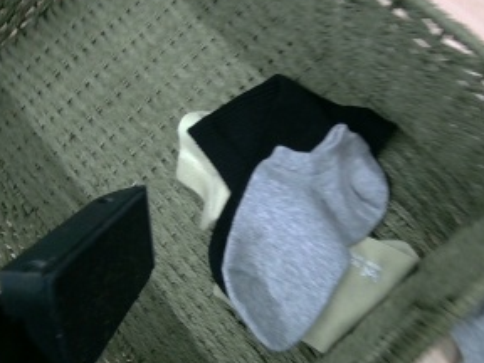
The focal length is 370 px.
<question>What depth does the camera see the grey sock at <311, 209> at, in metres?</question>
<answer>0.217 metres</answer>
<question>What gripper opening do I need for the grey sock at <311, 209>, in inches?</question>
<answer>2.9 inches</answer>
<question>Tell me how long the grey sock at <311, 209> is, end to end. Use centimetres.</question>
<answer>13.1 centimetres</answer>
